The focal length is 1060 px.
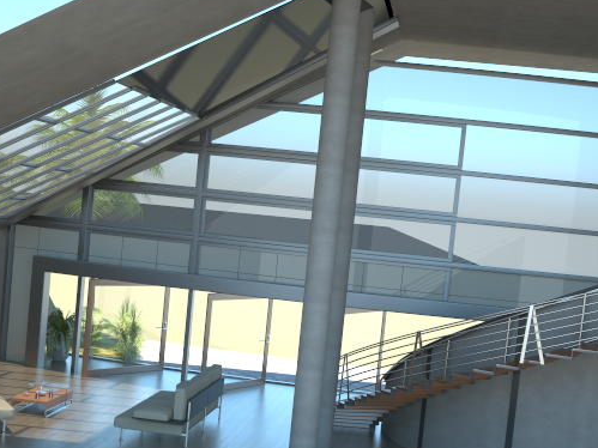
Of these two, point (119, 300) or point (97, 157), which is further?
point (119, 300)

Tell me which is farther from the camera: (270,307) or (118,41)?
(270,307)

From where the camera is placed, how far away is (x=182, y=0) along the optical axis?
12.5 m

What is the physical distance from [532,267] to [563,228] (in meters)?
0.96

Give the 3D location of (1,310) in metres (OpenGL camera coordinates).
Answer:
(-6.21, -1.82, -22.35)

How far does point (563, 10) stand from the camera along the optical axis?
16.1 meters

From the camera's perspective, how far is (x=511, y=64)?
2181cm

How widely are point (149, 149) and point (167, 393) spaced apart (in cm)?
474

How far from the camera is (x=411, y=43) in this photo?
2060cm

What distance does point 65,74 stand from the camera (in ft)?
44.3

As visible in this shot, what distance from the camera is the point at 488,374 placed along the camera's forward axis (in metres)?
14.5

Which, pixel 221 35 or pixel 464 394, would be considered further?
pixel 464 394

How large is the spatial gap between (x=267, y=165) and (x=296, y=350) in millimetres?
8773

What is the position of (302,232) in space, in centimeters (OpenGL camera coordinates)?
(7, -18, -2067)

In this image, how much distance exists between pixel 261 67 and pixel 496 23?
12.9 feet

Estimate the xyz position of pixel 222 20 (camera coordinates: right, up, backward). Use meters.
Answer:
(-0.99, 2.62, -13.99)

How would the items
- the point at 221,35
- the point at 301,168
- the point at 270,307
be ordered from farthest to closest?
the point at 270,307, the point at 301,168, the point at 221,35

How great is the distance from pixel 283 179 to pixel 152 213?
9.04 ft

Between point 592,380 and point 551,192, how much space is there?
5958 mm

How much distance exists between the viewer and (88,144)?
1777 cm

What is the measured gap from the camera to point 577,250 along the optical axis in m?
20.3

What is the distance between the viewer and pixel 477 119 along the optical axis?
20339 millimetres

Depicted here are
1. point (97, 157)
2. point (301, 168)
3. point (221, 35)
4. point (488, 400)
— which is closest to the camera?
point (221, 35)
